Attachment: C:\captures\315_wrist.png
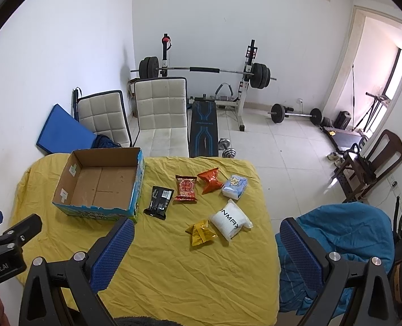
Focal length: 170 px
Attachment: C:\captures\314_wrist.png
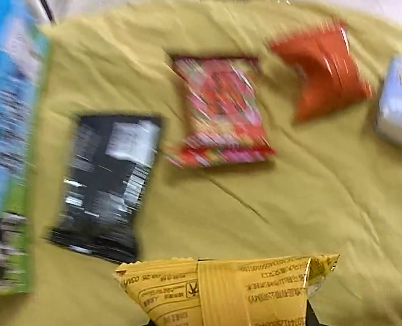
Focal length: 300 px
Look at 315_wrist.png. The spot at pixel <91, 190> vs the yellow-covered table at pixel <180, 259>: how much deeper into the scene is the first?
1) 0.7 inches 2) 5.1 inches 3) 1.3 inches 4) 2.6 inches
2
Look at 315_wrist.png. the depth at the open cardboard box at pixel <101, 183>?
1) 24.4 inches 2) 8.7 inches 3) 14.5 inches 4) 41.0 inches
1
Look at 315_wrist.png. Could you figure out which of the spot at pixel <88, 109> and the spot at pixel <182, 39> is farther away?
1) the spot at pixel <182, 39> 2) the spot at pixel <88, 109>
1
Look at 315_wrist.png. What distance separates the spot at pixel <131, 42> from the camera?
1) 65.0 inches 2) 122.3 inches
1
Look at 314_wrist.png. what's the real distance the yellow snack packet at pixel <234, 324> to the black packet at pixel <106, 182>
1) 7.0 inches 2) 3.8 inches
1
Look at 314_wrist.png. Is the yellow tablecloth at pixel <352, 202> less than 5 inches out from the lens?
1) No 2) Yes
1
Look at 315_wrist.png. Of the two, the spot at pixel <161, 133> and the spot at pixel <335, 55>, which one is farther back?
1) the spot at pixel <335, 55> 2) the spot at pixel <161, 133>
1
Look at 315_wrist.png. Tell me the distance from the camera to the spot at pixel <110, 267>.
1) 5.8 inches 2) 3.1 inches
2
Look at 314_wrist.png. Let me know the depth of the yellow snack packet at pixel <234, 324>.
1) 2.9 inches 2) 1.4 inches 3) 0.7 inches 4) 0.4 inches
1
